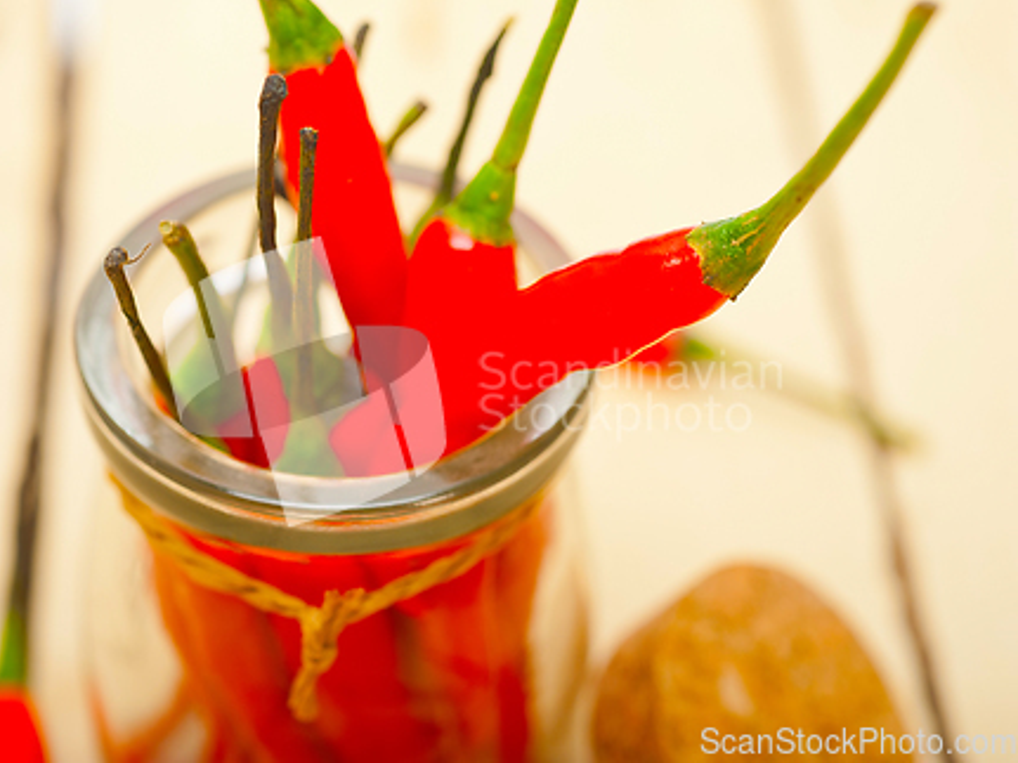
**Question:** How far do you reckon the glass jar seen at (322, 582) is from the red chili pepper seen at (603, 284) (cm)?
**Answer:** roughly 4.7 cm

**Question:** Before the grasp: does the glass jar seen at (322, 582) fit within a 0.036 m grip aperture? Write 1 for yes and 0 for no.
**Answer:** 0

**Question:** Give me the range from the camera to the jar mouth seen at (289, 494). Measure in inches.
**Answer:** roughly 7.3 in

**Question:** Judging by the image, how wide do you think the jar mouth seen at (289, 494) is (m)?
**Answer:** roughly 0.052 m

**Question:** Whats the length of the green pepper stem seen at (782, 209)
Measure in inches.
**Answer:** roughly 1.4 in

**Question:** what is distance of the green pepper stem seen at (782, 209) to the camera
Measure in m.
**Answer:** roughly 0.172 m

